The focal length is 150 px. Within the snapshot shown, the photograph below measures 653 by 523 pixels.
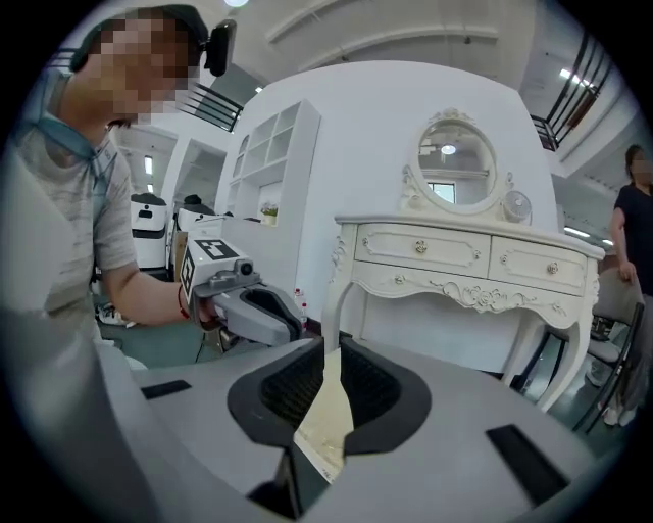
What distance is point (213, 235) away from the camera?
2.451 feet

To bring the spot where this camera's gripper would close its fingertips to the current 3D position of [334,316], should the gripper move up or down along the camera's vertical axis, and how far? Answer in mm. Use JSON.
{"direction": "down", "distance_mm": 135}

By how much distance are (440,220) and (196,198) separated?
264.7 centimetres

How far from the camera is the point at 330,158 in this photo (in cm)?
105.4

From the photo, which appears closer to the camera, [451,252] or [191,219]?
[451,252]

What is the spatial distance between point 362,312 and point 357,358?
31.91 inches

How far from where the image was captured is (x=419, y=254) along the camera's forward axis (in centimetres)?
39.3

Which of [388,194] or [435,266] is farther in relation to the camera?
[388,194]

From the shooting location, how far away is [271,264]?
3.298ft

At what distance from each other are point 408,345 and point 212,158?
14.328ft

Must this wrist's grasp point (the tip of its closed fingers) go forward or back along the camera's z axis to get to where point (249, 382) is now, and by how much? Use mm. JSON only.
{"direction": "back", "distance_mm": 53}

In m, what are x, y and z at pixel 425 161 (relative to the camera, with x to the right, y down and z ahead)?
(0.562, -0.588, 0.714)

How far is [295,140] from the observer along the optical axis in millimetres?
959

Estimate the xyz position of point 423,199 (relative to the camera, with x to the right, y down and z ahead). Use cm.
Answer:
(50.3, -33.7, 71.0)

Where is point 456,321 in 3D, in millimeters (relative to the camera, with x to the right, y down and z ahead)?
(673, 308, 649)

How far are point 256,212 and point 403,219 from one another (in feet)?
5.09

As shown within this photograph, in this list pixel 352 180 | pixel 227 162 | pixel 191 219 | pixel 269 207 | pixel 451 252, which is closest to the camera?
pixel 451 252

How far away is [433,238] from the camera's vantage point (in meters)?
0.38

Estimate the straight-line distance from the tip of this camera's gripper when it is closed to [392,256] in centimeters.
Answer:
37.6

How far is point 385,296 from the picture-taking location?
1.423 ft

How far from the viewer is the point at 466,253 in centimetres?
33.7

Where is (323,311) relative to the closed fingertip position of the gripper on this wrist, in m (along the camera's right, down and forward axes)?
(-0.013, 0.123, 0.442)

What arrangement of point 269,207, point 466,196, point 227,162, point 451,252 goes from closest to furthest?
1. point 451,252
2. point 466,196
3. point 269,207
4. point 227,162

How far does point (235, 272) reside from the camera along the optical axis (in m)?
0.19

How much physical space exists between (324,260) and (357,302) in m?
0.38

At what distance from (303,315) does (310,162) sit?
121.4 centimetres

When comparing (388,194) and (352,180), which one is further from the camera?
(352,180)
